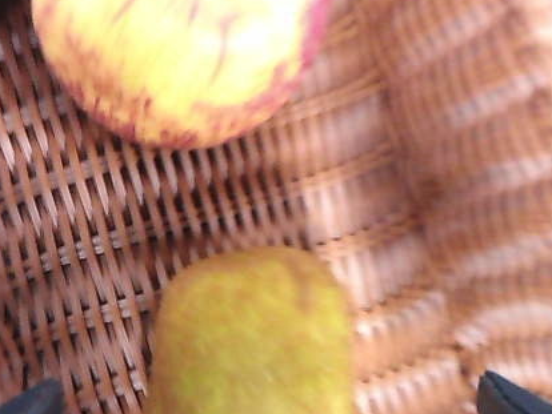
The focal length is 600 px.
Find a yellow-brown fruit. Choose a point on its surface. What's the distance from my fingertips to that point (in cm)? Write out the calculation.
Where the fingertips would meet: pixel (277, 392), depth ≈ 12.3 cm
Yellow-brown fruit: pixel (251, 386), depth ≈ 13.7 cm
Ahead = object depth − fingertip depth = 13.7 − 12.3 = 1.4 cm
Right of the fingertips ≈ -0.6 cm
Down from the fingertips ≈ 0.2 cm
Distance = √(ahead² + right² + down²) = √(1.4² + (-0.6)² + 0.2²) = 1.5 cm
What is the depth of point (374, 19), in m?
0.192
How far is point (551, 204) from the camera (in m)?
0.155
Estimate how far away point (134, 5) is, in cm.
12.3
